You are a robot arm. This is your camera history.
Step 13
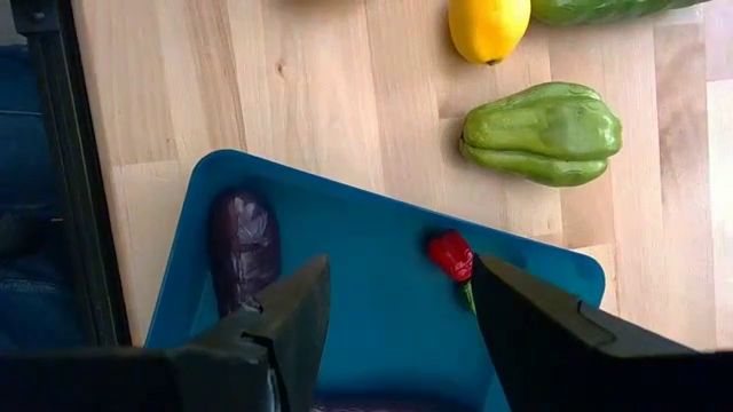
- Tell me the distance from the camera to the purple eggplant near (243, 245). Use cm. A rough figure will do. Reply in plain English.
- It's roughly 22 cm from the lens.
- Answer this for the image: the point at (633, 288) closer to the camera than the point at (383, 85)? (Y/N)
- N.
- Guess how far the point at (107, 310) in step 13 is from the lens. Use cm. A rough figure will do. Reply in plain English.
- I'd estimate 26 cm.
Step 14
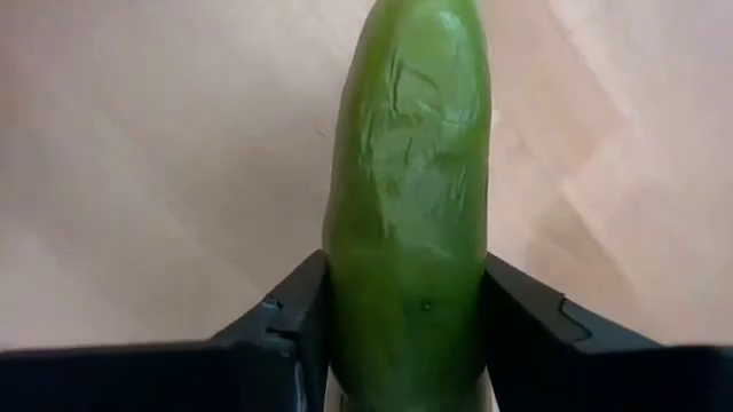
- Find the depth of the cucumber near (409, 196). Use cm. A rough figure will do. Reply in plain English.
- It's 8 cm away.
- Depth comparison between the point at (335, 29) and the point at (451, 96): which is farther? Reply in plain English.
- Probably the point at (335, 29).
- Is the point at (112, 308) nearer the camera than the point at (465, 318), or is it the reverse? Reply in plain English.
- The point at (465, 318) is nearer the lens.
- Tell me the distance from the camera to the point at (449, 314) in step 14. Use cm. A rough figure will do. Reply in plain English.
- Around 9 cm.
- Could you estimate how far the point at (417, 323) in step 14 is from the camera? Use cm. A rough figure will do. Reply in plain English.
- The point at (417, 323) in step 14 sits about 8 cm away.
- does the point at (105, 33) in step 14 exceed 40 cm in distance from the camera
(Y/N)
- N.
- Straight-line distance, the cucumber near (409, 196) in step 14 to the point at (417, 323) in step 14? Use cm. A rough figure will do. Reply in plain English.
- I get 3 cm.
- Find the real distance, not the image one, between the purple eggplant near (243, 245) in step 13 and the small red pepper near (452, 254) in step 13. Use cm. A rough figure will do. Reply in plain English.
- ~14 cm
